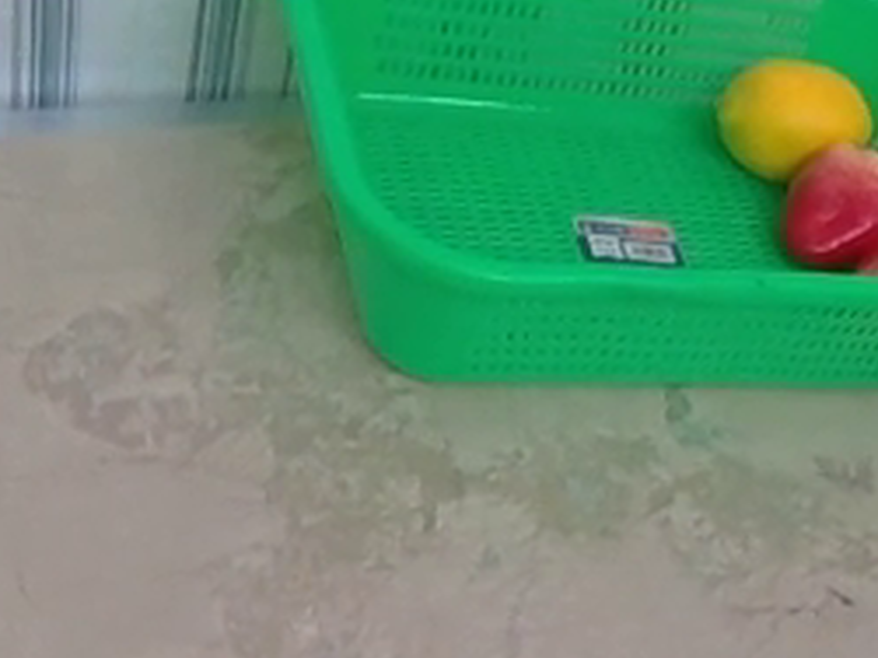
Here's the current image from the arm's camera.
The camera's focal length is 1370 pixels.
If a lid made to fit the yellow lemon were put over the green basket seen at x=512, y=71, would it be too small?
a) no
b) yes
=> b) yes
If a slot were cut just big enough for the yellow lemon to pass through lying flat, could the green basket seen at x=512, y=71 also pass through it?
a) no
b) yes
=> a) no
